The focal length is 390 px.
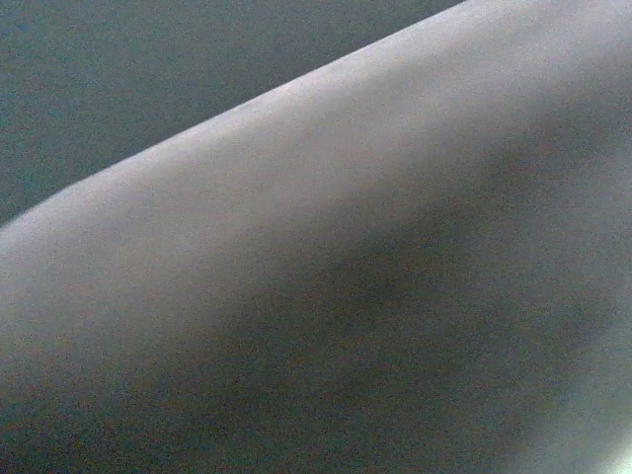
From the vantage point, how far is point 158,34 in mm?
80

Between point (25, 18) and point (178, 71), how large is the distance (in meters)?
0.027

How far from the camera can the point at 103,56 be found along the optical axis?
0.252 feet

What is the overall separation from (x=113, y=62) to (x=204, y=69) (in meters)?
0.018

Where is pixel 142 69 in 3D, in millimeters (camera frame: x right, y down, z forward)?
(-36, -35, 80)

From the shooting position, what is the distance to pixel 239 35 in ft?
0.283

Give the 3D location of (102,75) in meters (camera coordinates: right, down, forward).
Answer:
(-0.043, -0.033, 0.077)

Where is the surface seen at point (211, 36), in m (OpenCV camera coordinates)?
(-0.023, -0.045, 0.084)

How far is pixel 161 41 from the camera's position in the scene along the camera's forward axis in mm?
80

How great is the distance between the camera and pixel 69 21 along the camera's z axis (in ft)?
0.244

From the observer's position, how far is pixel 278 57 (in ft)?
0.298

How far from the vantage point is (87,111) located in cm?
7.7

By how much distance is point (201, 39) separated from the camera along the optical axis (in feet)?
0.273

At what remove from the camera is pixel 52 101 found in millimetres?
75
